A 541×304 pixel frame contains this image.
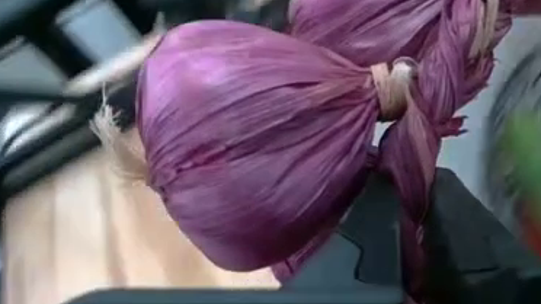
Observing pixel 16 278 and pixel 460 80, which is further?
pixel 16 278

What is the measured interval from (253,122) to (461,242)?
0.169ft

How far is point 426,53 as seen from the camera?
0.10 metres

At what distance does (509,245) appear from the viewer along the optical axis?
0.07 m

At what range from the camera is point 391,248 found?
6.7cm

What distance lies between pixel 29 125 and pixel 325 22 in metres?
0.76

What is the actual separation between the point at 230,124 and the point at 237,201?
17mm

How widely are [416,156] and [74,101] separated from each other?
0.66 meters

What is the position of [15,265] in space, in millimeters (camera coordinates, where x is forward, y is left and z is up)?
(665, 320, -142)

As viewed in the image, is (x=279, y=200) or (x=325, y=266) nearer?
(x=325, y=266)

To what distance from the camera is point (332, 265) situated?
0.07 metres

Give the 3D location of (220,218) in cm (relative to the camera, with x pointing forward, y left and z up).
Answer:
(10.6, 1.0, -1.4)

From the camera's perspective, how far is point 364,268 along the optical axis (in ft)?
0.21

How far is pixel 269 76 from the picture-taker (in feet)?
0.34

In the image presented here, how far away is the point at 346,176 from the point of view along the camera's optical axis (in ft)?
0.33

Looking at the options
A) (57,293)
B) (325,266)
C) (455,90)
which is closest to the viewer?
(325,266)

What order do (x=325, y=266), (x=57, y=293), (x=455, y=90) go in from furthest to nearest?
(x=57, y=293), (x=455, y=90), (x=325, y=266)

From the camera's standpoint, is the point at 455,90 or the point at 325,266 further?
the point at 455,90

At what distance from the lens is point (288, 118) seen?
10.2 centimetres

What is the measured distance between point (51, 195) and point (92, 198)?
8.0cm

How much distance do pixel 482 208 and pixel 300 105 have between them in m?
0.04

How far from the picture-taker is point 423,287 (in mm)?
78

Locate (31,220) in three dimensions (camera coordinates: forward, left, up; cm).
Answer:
(70.8, 32.3, -9.1)
